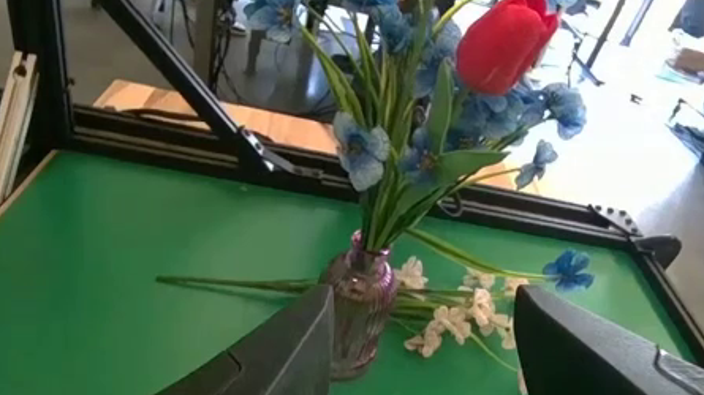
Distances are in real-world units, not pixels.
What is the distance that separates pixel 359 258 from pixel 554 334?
0.941ft

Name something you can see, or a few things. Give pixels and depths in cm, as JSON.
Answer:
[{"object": "pink vase", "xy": [358, 312], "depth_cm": 37.5}]

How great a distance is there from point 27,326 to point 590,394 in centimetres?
44.3

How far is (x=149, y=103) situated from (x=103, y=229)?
24.9 cm

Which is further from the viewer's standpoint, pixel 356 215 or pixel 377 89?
pixel 356 215

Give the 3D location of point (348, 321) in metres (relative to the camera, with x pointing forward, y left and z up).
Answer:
(0.378, 0.002, -0.092)

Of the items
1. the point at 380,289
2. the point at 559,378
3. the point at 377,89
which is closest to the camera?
the point at 559,378

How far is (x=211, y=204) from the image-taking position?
0.571m

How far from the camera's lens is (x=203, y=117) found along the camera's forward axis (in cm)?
56.9

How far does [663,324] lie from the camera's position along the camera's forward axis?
0.568 meters

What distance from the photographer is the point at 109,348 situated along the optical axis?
403 mm

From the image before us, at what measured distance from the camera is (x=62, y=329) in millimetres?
408

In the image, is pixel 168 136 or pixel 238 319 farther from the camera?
pixel 168 136

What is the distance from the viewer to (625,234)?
67.4 centimetres

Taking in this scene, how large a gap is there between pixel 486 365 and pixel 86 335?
0.340 m

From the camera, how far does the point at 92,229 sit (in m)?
0.501

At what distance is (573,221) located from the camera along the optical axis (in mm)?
683

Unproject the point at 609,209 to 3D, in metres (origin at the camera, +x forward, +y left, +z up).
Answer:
(0.716, -0.374, -0.016)
